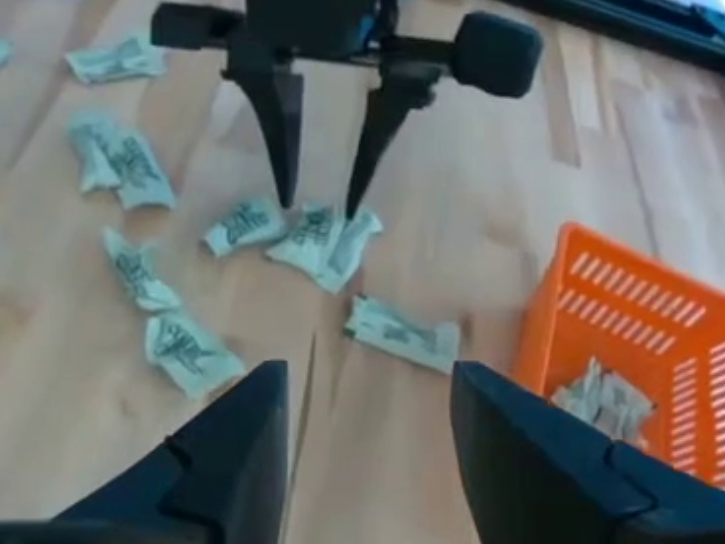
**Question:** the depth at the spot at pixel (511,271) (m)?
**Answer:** Close to 0.395 m.

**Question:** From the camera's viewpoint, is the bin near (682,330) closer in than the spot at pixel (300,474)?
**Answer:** Nope.

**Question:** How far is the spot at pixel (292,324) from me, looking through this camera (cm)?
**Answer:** Estimated at 32.6 cm.

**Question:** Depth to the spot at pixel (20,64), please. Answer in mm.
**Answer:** About 375 mm from the camera.

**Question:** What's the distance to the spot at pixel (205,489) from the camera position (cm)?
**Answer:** 6.3 cm from the camera.

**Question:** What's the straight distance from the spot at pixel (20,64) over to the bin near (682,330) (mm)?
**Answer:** I'd say 414 mm.

